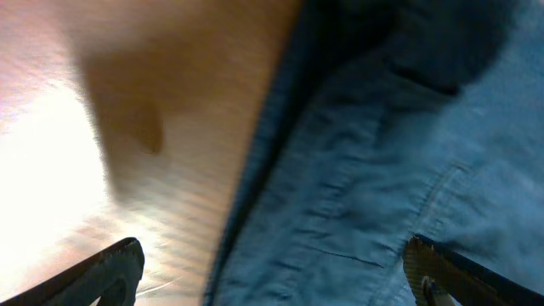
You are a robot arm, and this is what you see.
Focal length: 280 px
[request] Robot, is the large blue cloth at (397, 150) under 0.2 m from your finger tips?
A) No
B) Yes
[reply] B
